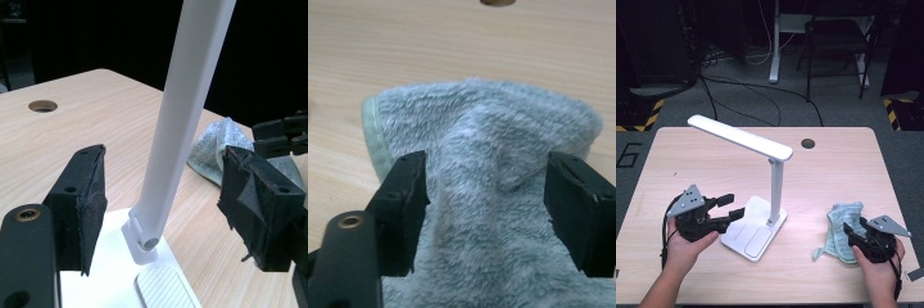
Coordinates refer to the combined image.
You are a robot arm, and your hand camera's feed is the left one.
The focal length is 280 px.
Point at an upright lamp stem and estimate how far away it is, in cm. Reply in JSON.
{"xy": [177, 121], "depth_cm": 18.5}
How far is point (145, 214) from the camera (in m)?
0.23
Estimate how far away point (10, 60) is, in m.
2.33
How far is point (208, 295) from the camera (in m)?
0.25
